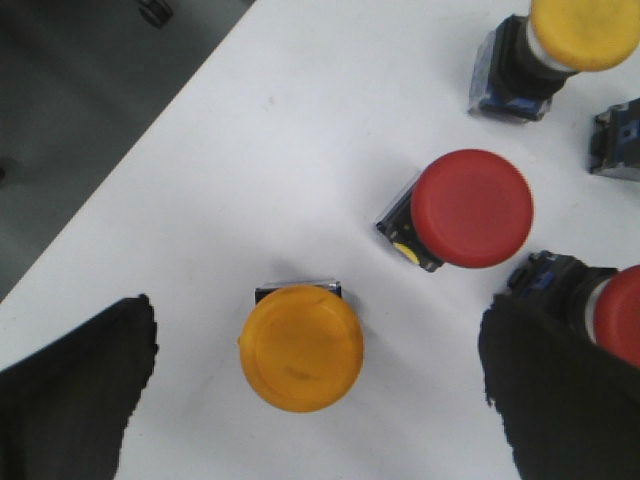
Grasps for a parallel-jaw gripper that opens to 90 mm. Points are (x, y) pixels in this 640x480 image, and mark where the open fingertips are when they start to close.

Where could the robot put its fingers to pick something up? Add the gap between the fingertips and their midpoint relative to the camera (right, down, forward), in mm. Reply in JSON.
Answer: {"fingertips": [[426, 136], [468, 293]], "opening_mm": 61, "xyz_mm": [47, -1, 183]}

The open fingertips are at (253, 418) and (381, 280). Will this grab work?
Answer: Yes

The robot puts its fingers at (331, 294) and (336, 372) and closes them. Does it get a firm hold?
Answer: No

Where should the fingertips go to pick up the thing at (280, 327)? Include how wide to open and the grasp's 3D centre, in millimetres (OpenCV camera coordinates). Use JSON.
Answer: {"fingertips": [[215, 334], [382, 331]], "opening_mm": 61, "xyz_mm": [-8, 42, 179]}

